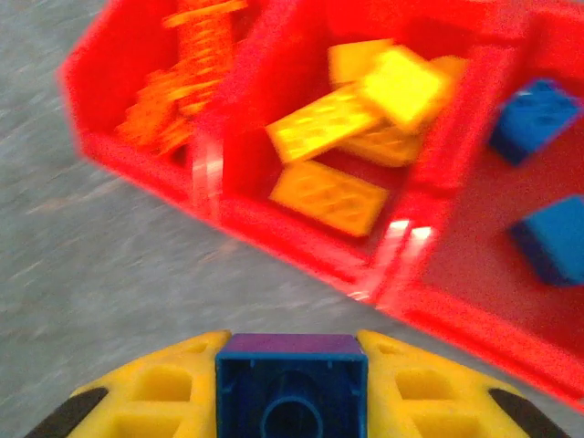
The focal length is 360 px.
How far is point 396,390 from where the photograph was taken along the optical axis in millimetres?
65

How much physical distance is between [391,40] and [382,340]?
0.226 metres

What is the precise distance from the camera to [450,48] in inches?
8.96

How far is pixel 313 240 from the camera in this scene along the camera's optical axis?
203 millimetres

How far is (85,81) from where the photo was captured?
241mm

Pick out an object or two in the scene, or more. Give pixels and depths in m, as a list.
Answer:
- blue brick (293,365): 0.081 m
- red bins (301,248): 0.208 m

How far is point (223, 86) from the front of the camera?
0.202 meters

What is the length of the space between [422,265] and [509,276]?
0.082 m

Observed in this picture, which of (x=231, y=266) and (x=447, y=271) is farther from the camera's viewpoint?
(x=231, y=266)

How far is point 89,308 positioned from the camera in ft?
0.866

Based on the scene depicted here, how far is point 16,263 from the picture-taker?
0.287 m

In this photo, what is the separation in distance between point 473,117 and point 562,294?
4.92 inches

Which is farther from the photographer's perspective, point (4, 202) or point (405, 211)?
point (4, 202)

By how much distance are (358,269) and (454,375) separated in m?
0.125

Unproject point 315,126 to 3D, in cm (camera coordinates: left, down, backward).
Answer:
(-1.3, -5.8, -22.9)

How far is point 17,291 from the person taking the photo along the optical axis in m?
0.279

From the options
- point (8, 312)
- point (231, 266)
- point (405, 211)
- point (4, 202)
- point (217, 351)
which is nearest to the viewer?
point (217, 351)

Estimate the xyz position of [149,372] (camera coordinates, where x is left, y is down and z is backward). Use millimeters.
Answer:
(29, 31, -70)
